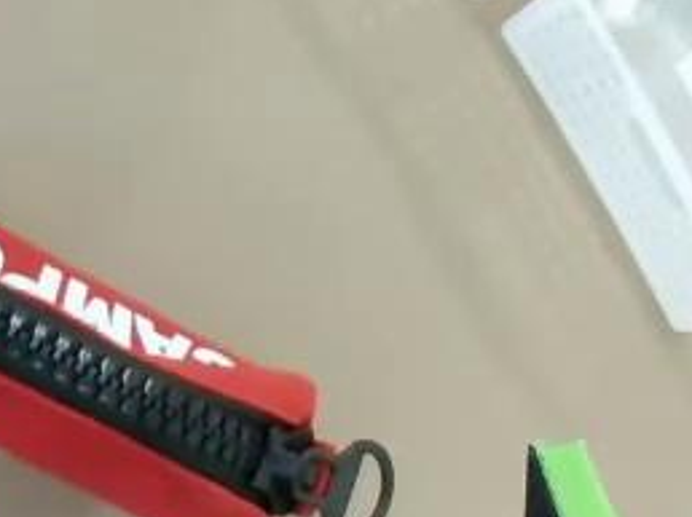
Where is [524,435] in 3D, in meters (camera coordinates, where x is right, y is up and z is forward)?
(0.090, -0.087, 0.474)

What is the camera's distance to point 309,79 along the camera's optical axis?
1.465 feet

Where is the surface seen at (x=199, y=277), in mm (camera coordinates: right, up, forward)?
(-62, -8, 412)

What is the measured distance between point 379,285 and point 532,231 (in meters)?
0.09

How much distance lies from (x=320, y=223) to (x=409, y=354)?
0.07 metres

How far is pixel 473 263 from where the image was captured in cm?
47.3

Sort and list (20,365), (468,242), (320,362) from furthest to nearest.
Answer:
(468,242), (320,362), (20,365)

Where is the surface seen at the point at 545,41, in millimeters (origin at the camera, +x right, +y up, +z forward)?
(101, 106, 470)

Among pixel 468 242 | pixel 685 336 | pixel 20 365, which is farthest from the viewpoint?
pixel 685 336

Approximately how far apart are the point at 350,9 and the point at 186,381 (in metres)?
0.23

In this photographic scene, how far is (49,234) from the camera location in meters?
0.39

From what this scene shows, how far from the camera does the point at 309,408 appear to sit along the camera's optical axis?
342 millimetres

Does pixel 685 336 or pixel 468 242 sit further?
pixel 685 336

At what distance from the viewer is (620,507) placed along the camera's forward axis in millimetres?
497

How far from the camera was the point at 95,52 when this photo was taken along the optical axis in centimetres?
40.3

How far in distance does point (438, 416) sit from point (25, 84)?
0.789 ft

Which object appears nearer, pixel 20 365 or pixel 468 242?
pixel 20 365

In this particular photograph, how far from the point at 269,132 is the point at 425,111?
8.4 cm

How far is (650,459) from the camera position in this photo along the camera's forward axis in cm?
50.9

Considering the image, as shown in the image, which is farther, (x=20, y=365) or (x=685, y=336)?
(x=685, y=336)

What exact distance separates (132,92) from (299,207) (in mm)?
90

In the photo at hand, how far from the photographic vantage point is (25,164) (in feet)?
1.26

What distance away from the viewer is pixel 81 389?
0.917 feet
